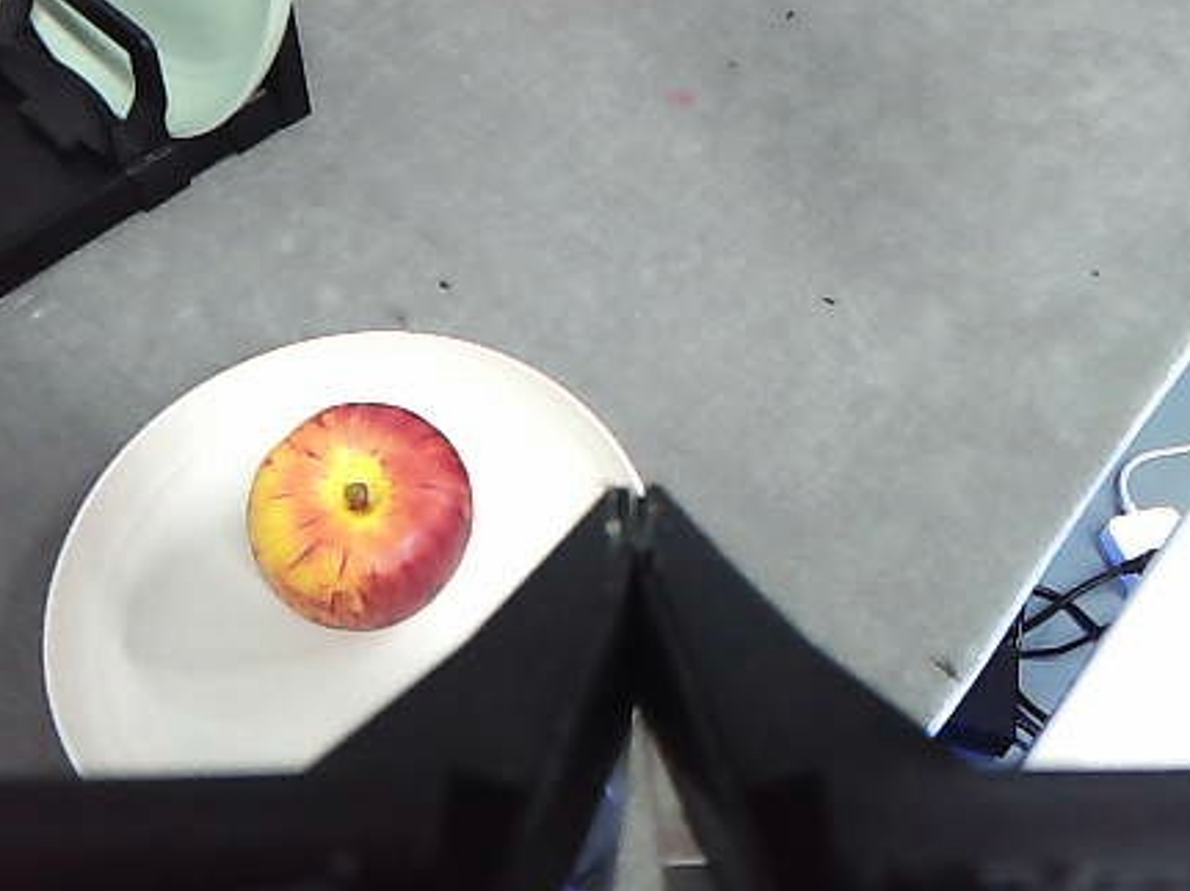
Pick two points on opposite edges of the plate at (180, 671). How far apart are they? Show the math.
True size ≈ 19.3 cm
Endpoints: (59, 729), (519, 364)
Size in the image = √((519 − 59)² + (729 − 364)²) = 587 px
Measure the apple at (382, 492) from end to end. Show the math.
True size ≈ 7.5 cm
Endpoints: (279, 596), (441, 434)
Size in the image = √((441 − 279)² + (596 − 434)²) = 229 px
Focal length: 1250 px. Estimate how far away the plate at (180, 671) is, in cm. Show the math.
Depth = focal length × true size / size in the image = 1250 × 19.3 / 587 = 41.1 cm
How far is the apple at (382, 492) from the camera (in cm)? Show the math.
Depth = focal length × true size / size in the image = 1250 × 7.5 / 229 = 40.9 cm
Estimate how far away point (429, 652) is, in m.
0.430
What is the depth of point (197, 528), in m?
0.448
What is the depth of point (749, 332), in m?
0.527
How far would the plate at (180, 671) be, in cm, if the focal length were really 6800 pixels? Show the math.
Depth = focal length × true size / size in the image = 6800 × 19.3 / 587 = 223.6 cm
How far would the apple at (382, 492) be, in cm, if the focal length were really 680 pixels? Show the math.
Depth = focal length × true size / size in the image = 680 × 7.5 / 229 = 22.3 cm
